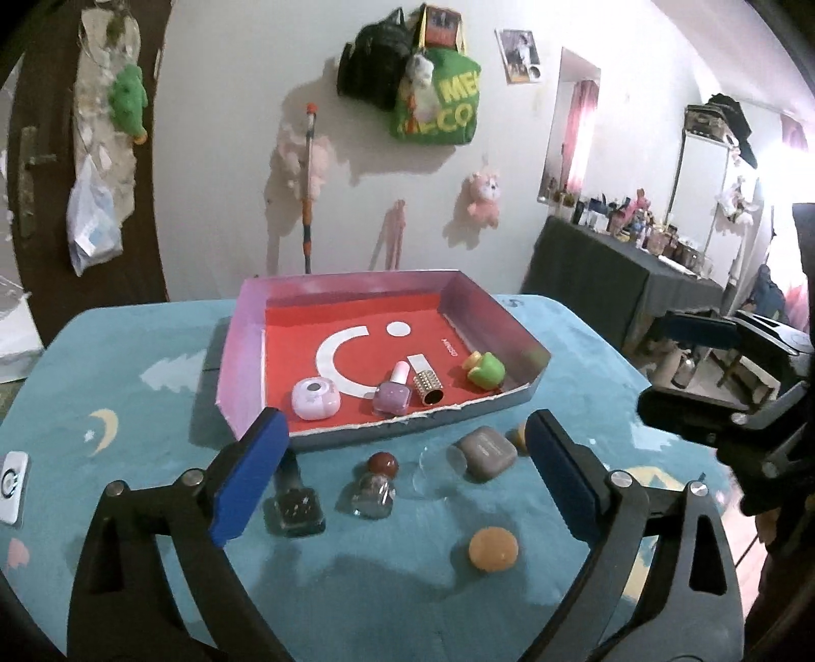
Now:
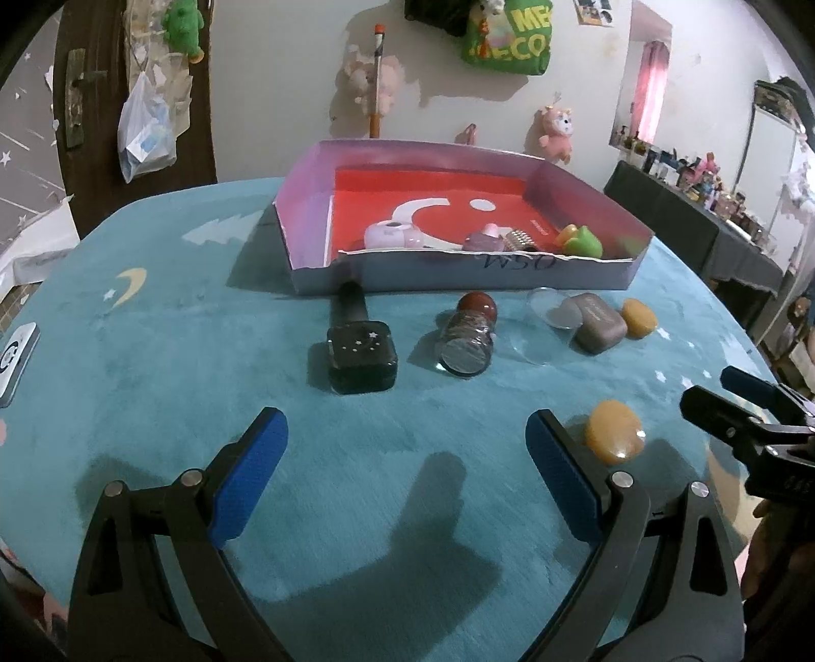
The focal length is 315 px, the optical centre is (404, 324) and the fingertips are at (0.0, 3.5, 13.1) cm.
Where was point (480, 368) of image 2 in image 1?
[386, 515]
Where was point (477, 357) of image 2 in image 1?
[382, 510]
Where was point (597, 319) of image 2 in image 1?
[486, 455]
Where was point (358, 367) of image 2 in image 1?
[297, 527]
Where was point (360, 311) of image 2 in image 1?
[295, 475]
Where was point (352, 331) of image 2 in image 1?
[292, 497]
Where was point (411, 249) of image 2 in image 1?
[327, 428]
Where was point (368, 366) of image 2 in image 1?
[304, 526]
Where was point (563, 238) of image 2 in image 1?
[468, 365]
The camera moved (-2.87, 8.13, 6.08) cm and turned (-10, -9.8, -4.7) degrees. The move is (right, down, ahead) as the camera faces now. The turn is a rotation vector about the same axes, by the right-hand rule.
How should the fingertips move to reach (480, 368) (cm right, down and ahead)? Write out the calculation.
Same point in image 1: (386, 515)
Lens distortion: too large to triangulate
Depth ≈ 16.6 cm
Right of the camera = (x - centre x) * depth / focal length = (480 - 404) * 16.6 / 315 = 4.0 cm
Down from the camera = (y - centre y) * depth / focal length = (368 - 324) * 16.6 / 315 = 2.3 cm
From the fingertips = (right, down, depth) - fingertips = (4.0, 2.3, 16.6) - (0.0, 3.5, 13.1) = (4.0, -1.2, 3.5) cm
If I closed now, would that point be between the fingertips? no
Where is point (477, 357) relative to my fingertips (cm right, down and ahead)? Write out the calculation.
Same point in image 1: (382, 510)
Lens distortion: too large to triangulate
Depth ≈ 16.2 cm
Right of the camera = (x - centre x) * depth / focal length = (477 - 404) * 16.2 / 315 = 3.8 cm
Down from the camera = (y - centre y) * depth / focal length = (357 - 324) * 16.2 / 315 = 1.7 cm
From the fingertips = (right, down, depth) - fingertips = (3.8, 1.7, 16.2) - (0.0, 3.5, 13.1) = (3.8, -1.8, 3.1) cm
If I closed now, would that point be between the fingertips? no
